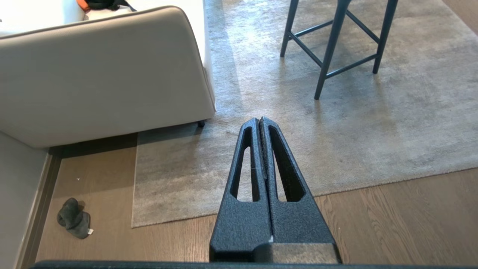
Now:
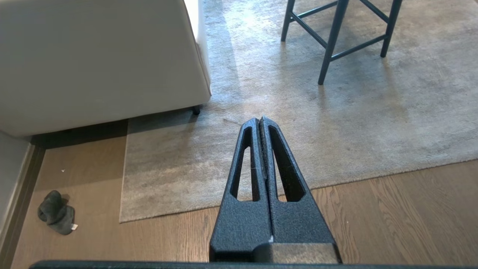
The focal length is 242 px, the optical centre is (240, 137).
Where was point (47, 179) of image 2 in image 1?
[64, 186]
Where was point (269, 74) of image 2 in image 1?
[269, 88]
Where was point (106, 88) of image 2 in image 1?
[121, 106]
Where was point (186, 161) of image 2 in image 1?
[192, 171]
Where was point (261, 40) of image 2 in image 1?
[262, 55]
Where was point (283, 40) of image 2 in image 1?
[282, 56]
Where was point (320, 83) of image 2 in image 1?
[316, 98]
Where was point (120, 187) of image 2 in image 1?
[131, 195]
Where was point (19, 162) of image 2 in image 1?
[39, 171]
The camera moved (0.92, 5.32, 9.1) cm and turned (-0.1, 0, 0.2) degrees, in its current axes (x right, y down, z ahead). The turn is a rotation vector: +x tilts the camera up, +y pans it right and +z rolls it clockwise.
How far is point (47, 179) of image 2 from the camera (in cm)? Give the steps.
Match in image 1: (64, 186)
Lens distortion: small
Corrected for the turn = (64, 186) rotated by (0.1, 0, -0.2) degrees = (64, 186)
Shift in x = 64 - 47 = 17 px
Pixels from centre = 64 - 240 = -176 px
Depth = (focal length * move right - pixels from centre * move ahead) / shift = (242 * 0.92 - (-176) * 9.1) / 17 = (222.64 - (-1601.6)) / 17 = 1824.24 / 17 = 107.3 cm
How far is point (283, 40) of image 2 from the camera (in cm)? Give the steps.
Match in image 1: (282, 56)
Lens distortion: small
Corrected for the turn = (282, 56) rotated by (0.1, 0, -0.2) degrees = (282, 55)
Shift in y = 55 - 40 = 15 px
Pixels from centre = 55 - 137 = -82 px
Depth = (focal length * move down - pixels from centre * move ahead) / shift = (242 * 5.32 - (-82) * 9.1) / 15 = (1287.44 - (-746.2)) / 15 = 2033.64 / 15 = 135.6 cm
